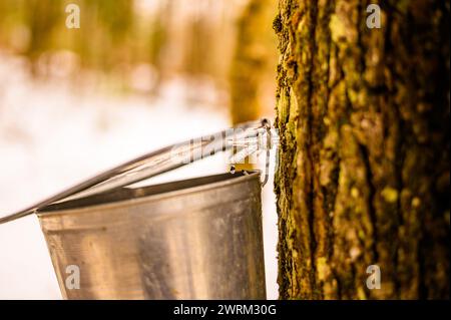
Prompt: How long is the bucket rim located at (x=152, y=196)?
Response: The maximum extent of the bucket rim located at (x=152, y=196) is roughly 27.1 cm.

